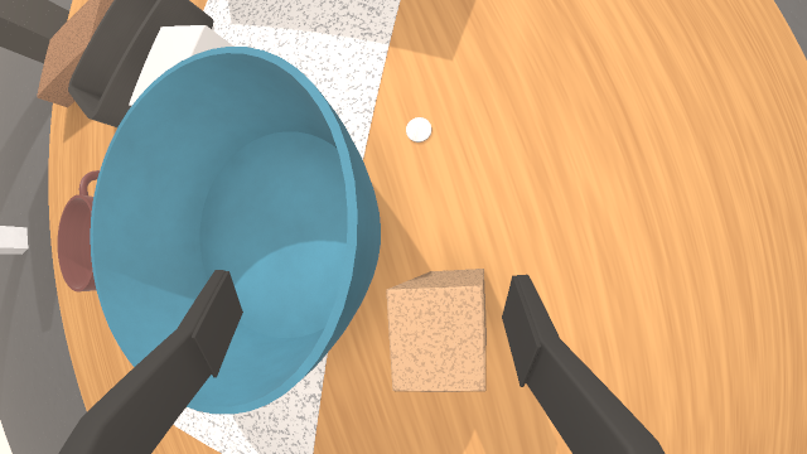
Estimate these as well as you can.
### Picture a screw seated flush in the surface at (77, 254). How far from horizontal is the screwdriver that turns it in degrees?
0 deg

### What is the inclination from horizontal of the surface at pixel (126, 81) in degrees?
90 deg

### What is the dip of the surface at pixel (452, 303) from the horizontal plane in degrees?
0 deg

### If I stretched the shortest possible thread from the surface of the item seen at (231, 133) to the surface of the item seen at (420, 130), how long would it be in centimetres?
4.3 cm

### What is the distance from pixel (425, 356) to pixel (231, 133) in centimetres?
25.6 cm

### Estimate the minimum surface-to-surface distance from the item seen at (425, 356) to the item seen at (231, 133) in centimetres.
1.9 cm

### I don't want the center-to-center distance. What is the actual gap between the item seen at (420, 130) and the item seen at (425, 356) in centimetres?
10.1 cm

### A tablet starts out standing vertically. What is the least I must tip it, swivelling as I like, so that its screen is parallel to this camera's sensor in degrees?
77 deg

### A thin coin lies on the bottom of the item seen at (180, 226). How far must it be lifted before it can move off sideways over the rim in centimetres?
11.1 cm

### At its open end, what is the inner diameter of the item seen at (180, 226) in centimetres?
22.1 cm

